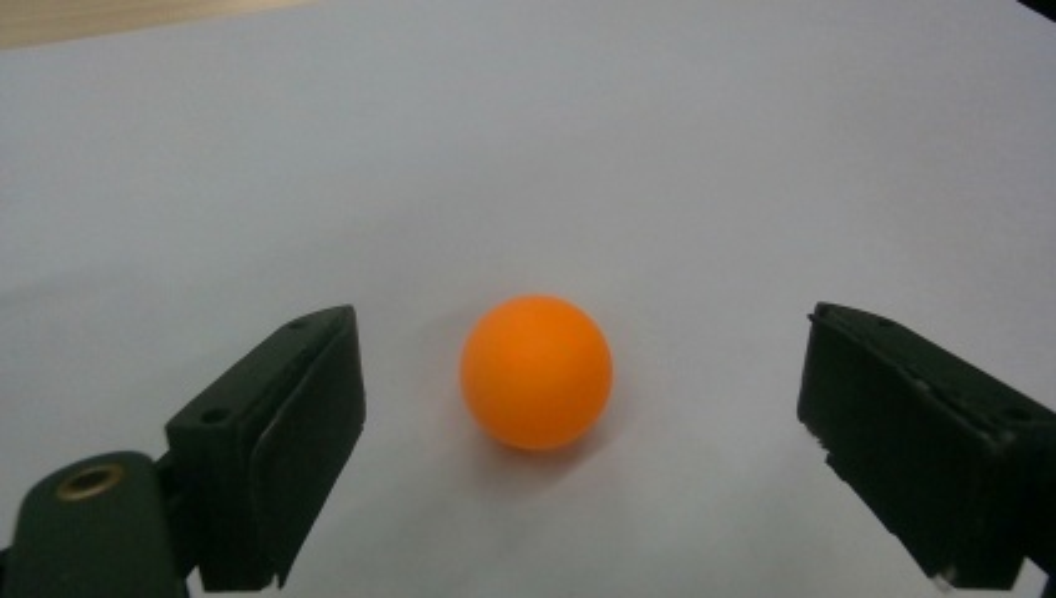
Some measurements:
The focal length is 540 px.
Would you mind estimating how wide the orange ball is? Report lengths in cm. A rough figure will do. Use a full sentence.
The physical width of the orange ball comes out to 4 centimeters.
